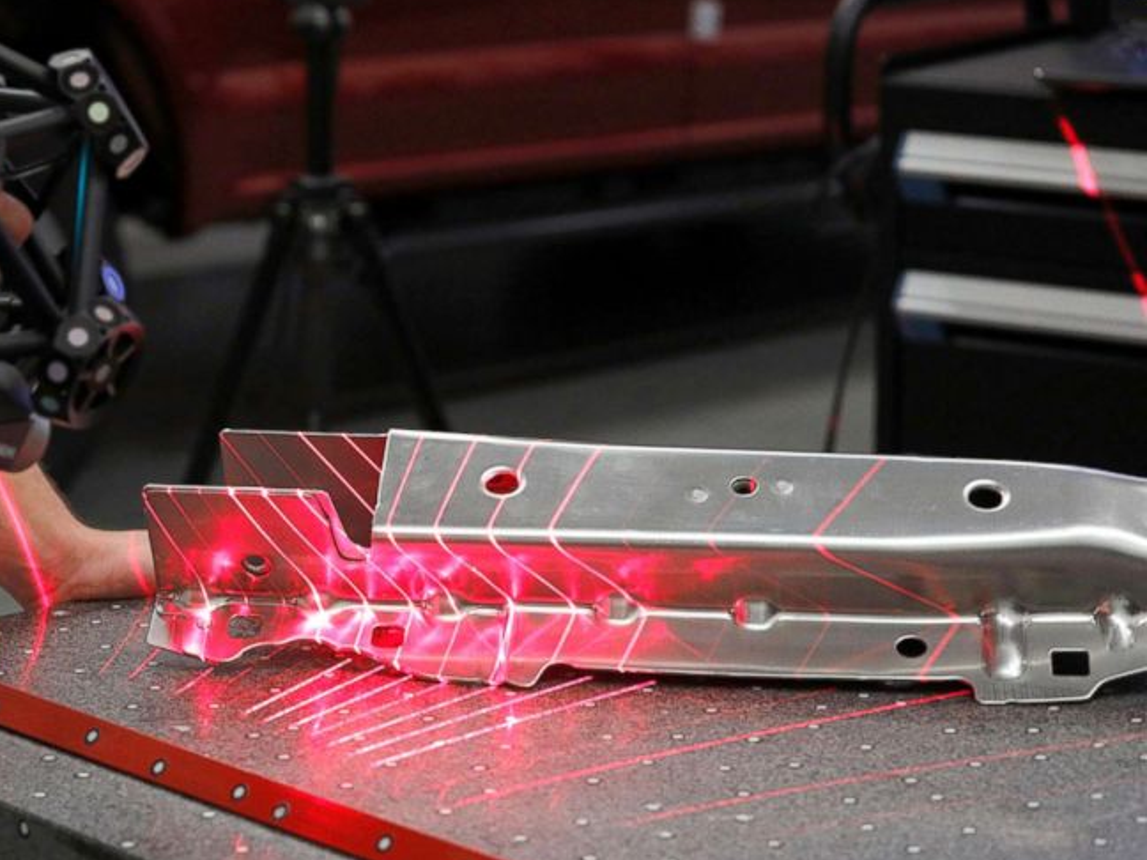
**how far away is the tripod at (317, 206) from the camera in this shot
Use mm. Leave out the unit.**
4320

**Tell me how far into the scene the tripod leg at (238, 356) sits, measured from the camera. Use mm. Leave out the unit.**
4352

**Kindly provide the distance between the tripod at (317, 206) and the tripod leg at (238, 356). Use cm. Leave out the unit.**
21.9

